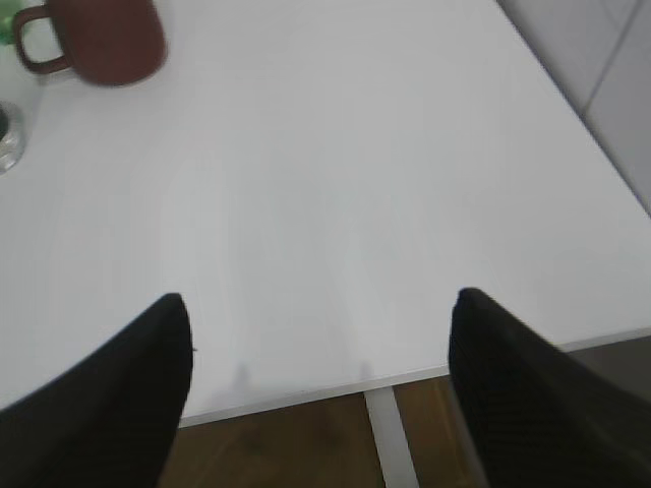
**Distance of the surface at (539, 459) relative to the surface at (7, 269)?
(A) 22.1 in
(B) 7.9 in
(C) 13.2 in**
(C)

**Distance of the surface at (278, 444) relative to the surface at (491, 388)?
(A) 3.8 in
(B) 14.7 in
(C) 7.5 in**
(C)

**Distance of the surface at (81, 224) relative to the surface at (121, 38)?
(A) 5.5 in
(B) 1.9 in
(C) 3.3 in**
(A)

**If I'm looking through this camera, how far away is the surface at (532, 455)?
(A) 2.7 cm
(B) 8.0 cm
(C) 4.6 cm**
(B)

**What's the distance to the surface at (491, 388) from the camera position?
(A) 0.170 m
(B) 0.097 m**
(B)

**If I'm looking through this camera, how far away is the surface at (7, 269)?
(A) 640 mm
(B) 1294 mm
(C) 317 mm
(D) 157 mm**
(C)

